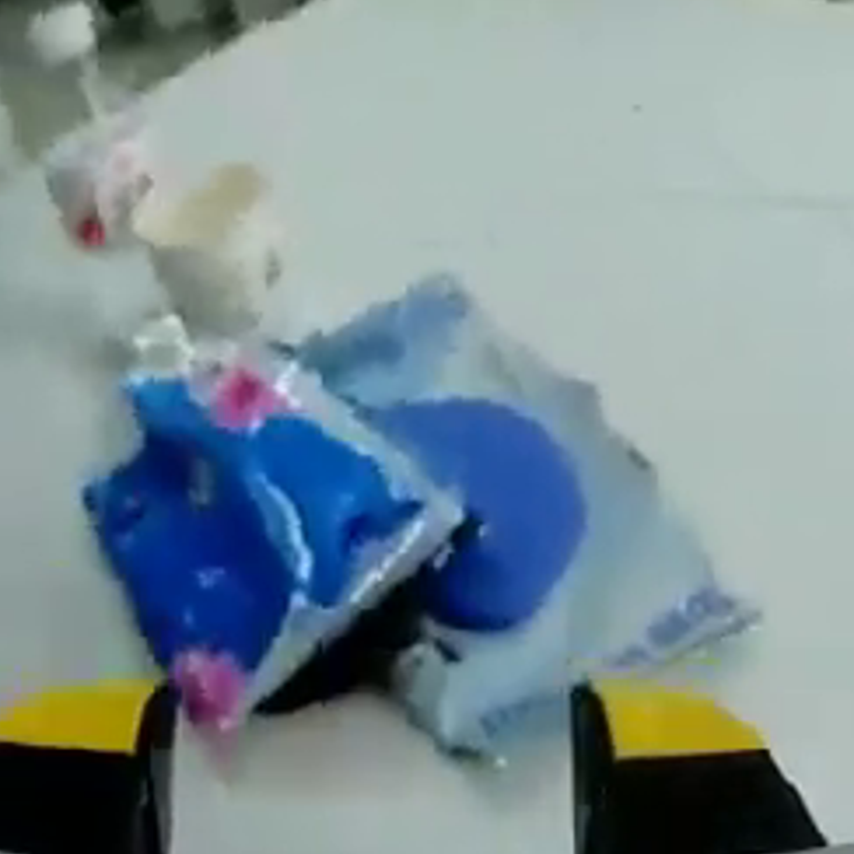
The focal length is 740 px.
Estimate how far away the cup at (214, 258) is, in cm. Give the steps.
Real size: about 5.9 cm
Edges: (159, 279), (280, 234)
Size in pixels = sqrt((280 - 159)^2 + (279 - 234)^2) = 129 px
Distance = focal length * real size / size in pixels = 740 * 5.9 / 129 = 33.8 cm
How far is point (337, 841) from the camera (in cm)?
18.5
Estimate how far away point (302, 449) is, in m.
0.247
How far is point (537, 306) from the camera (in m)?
0.366
